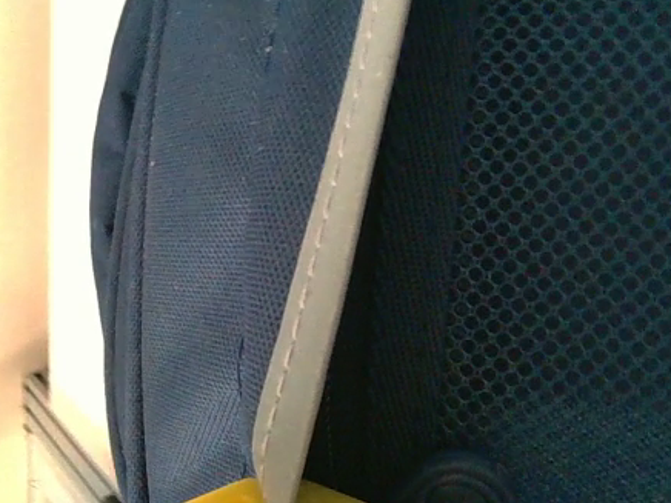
Q: So how much further back is point [70, 249] than point [387, 413], then, in centimetres? Reply in plain English.
A: I'd say 45.7 centimeters.
Q: Depth of point [37, 468] from the viewer, in centimetres? Reply in plain English.
A: Around 69.2 centimeters.
Q: What's the depth to point [505, 356], in centimetres? Reply in plain English.
A: Somewhere near 8.7 centimeters.
Q: dist point [70, 249] to point [559, 499], in centimetres? Reply in plain English.
A: Straight line: 54.5 centimeters.
Q: Let me know the depth of point [243, 500]. Report lengths in centimetres. Reply in plain English.
A: Roughly 7.9 centimeters.
Q: Depth reading at point [559, 499], in centimetres? Reply in plain English.
A: The camera is 8.5 centimeters from point [559, 499].
Q: So how far away from us is point [350, 228] in this picture, in centimetres? Reply in plain English.
A: Its depth is about 7.3 centimeters.
